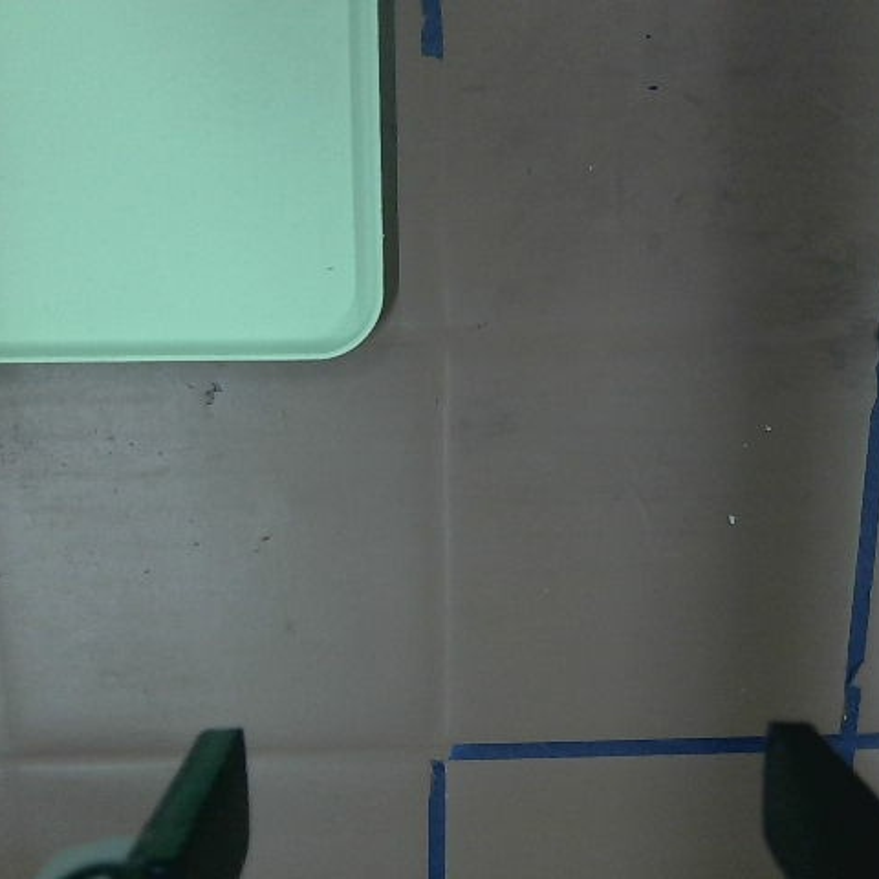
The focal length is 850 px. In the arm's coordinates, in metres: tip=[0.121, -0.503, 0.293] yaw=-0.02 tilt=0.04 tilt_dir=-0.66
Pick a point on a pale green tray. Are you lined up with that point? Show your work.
Pale green tray: pixel (90, 178)
Where the gripper would land: (446, 481)
Error right in the image ≈ -0.169 m
Error up in the image ≈ 0.156 m
Image right, in the arm's axes = (cos(yaw), sin(yaw)) = (cos(-0.02), sin(-0.02)) = (1.000, -0.020)
Image up, in the arm's axes = (-sin(yaw), cos(yaw)) = (0.020, 1.000)
Move = error right × image right + error up × image up = -0.169 × (1.000, -0.020) + 0.156 × (0.020, 1.000) = (-0.166, 0.159) m
New position = tip + move = (0.121, -0.503) + (-0.166, 0.159) = (-0.045, -0.344) m
Distance to move = √((-0.166)² + 0.159²) = 0.230 m
Lined up (within 0.02 m)? 0.230 ≥ 0.02, so no
